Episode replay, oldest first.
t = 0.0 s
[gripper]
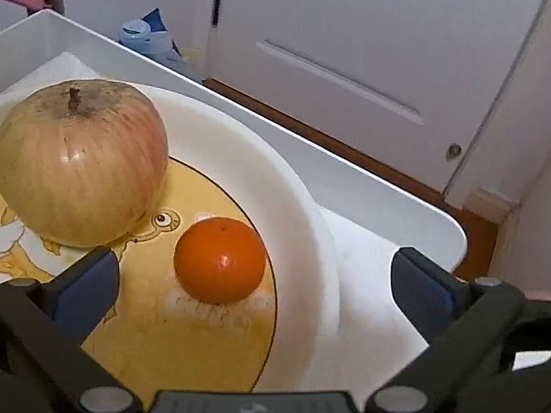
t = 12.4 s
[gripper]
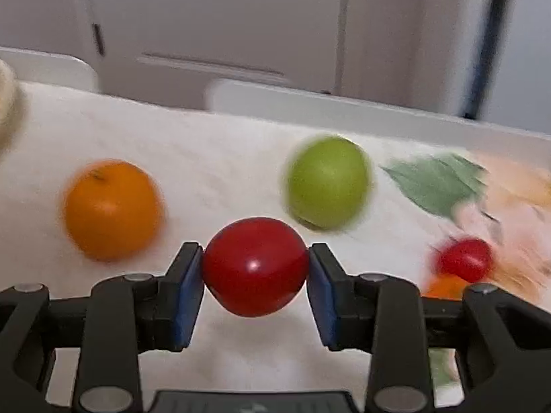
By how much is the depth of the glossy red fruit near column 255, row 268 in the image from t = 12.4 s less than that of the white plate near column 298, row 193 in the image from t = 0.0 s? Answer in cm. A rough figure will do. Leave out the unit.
9
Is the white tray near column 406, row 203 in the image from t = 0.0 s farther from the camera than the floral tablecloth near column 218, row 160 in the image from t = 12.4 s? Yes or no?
No.
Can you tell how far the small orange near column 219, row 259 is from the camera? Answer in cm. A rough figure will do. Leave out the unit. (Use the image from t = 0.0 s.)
18
